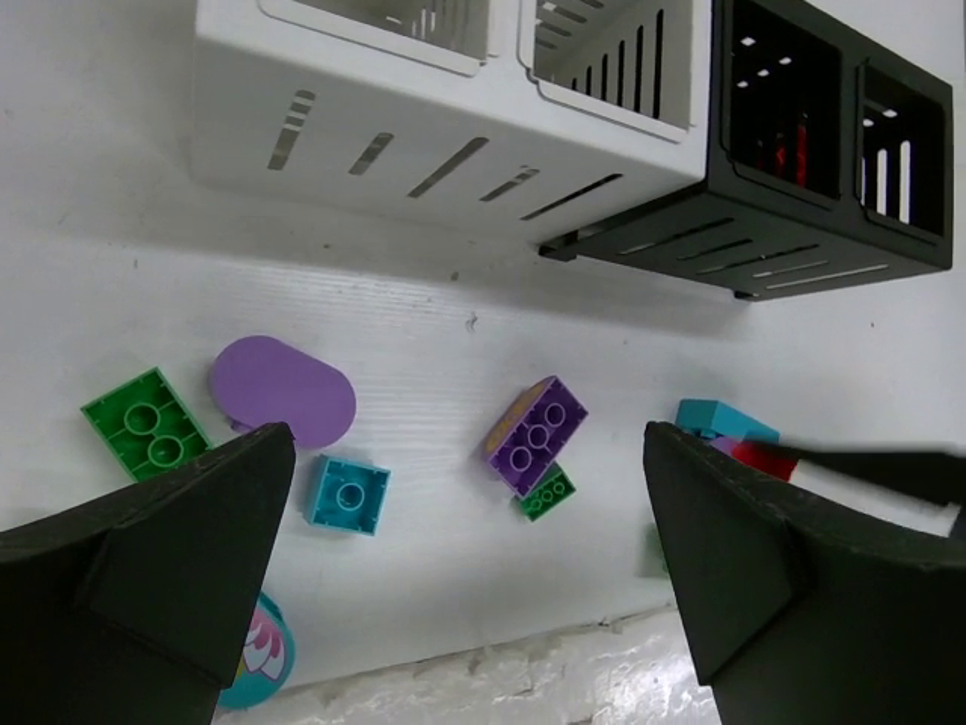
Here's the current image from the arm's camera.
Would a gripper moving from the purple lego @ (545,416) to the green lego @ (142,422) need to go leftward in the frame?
yes
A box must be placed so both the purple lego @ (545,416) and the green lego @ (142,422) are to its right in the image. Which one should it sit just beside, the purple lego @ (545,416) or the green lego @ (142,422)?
the green lego
